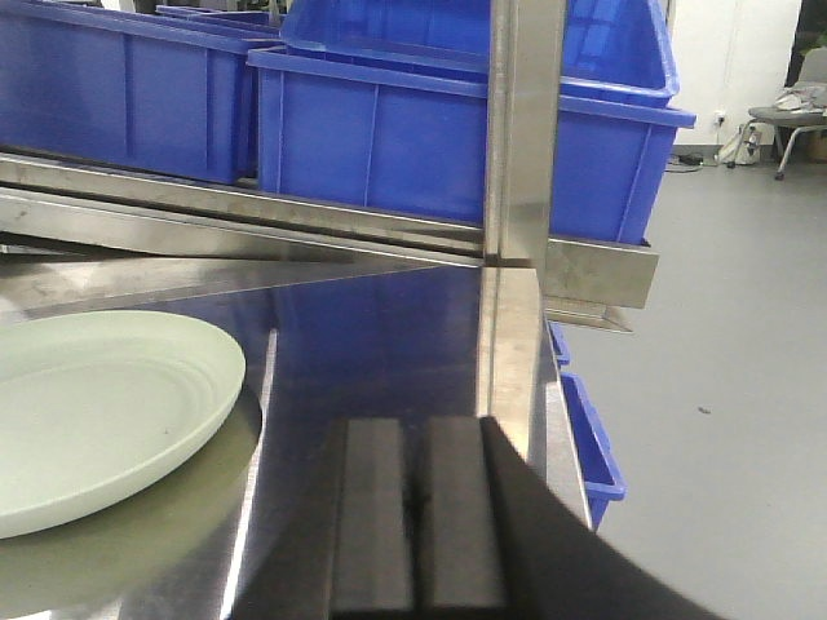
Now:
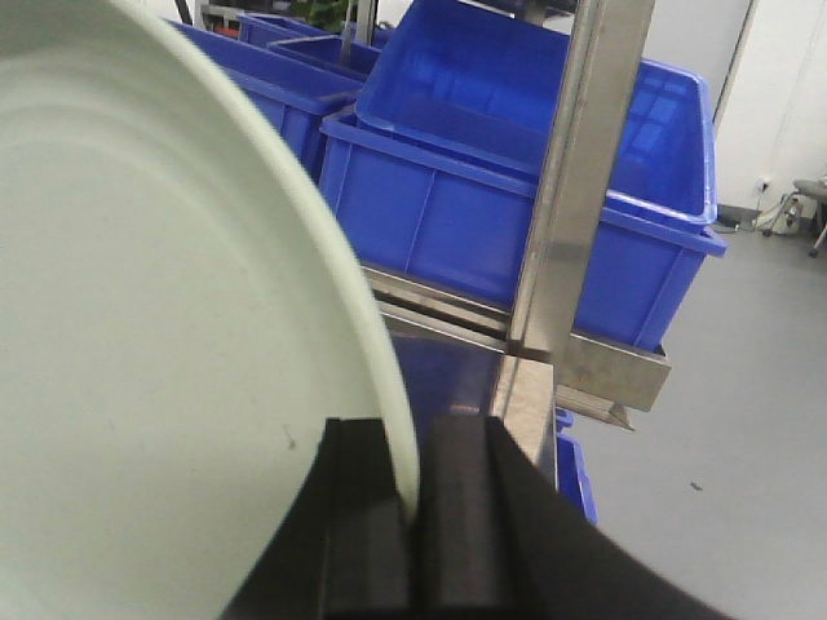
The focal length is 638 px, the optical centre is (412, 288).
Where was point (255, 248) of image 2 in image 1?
out of view
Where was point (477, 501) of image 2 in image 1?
on the gripper
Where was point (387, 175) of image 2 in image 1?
[327, 101]
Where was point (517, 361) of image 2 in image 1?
[498, 271]
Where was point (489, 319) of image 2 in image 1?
[462, 241]
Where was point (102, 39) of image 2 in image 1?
out of view
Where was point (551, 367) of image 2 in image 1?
[534, 271]
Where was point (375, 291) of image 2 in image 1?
[337, 231]
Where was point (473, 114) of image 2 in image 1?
[413, 45]
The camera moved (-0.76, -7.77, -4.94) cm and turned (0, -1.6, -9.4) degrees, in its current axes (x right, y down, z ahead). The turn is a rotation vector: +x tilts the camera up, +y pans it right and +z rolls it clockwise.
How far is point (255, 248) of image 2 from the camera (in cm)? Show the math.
In image 1: out of view, so can't triangulate
Depth by eye ≈ 13.1 cm
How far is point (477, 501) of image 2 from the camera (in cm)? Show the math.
In image 1: it moves with the camera, so can't triangulate
Depth by eye ≈ 9.1 cm
